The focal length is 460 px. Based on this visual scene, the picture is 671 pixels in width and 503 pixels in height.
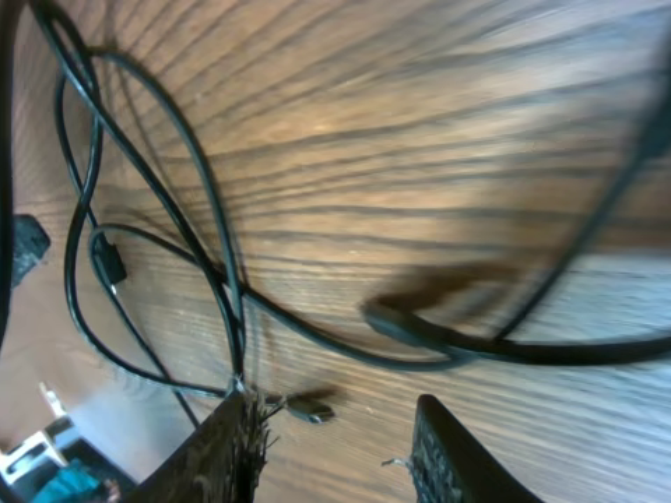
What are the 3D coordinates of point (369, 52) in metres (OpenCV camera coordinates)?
(0.008, -0.048, 0.109)

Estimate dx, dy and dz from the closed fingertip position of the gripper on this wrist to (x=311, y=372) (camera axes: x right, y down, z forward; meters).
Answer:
(-0.012, 0.018, 0.101)

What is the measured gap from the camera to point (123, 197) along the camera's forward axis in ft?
0.777

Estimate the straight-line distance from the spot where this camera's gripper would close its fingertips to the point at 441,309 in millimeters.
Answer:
50

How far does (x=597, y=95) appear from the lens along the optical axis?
83 millimetres

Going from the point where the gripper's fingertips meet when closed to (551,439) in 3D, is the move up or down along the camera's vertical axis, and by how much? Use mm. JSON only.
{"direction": "down", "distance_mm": 19}

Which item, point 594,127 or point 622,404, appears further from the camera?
point 622,404

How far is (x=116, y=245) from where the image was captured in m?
0.274

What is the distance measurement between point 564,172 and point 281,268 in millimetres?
109

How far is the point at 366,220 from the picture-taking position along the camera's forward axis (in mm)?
135

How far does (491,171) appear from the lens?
4.04 inches

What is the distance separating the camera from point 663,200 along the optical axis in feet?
0.274

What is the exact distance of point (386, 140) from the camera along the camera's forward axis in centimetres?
11.7

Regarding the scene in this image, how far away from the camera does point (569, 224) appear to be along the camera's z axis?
0.097 meters

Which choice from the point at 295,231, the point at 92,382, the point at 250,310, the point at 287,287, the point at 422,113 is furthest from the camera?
the point at 92,382

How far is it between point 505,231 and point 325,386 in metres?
0.116

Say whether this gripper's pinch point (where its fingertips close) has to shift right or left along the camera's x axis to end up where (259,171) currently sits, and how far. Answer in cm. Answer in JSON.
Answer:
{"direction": "left", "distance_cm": 2.7}

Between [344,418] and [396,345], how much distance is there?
6.2cm

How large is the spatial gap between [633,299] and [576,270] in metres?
0.013

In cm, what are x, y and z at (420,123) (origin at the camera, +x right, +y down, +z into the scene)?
(2.0, -3.1, 10.9)

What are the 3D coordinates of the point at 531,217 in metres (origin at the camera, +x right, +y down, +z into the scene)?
(0.044, -0.008, 0.102)

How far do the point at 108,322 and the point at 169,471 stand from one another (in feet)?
1.134

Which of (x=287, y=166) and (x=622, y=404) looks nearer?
(x=622, y=404)

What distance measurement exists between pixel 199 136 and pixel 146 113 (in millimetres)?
34

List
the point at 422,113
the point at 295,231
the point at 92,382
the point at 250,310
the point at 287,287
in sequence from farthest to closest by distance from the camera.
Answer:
the point at 92,382, the point at 250,310, the point at 287,287, the point at 295,231, the point at 422,113

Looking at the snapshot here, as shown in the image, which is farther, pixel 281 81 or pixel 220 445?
pixel 281 81

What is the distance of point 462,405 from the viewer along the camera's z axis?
14.5 cm
